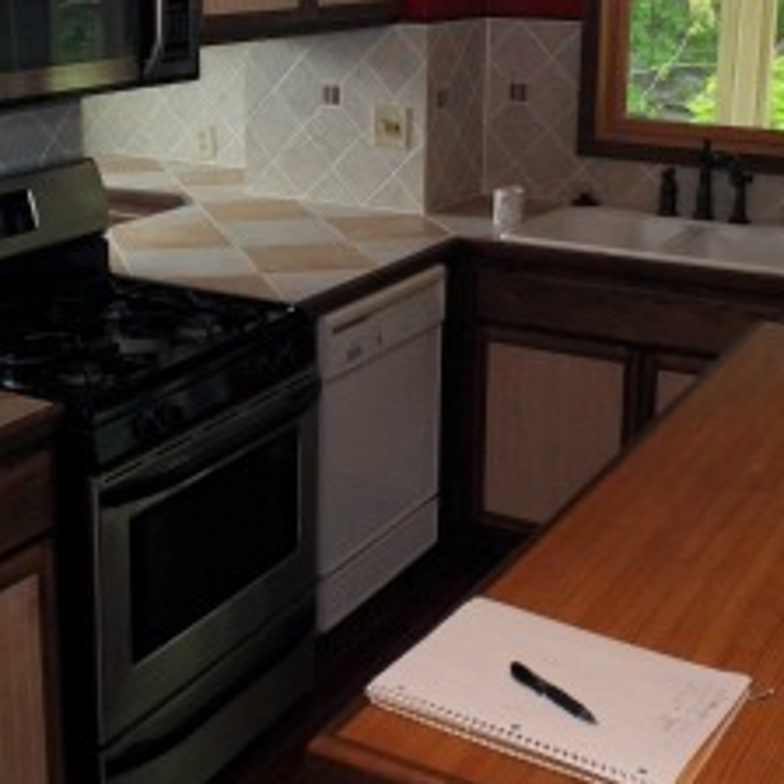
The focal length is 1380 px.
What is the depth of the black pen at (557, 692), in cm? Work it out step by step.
Edge pixels: (509, 666), (596, 722)
Physical span across the line of sight ≈ 9.4 cm
Apparent span = √((596 − 509)² + (722 − 666)²) = 103 px
Distance from the camera = focal length × physical span / apparent span = 1380 × 9.4 / 103 = 125.9 cm
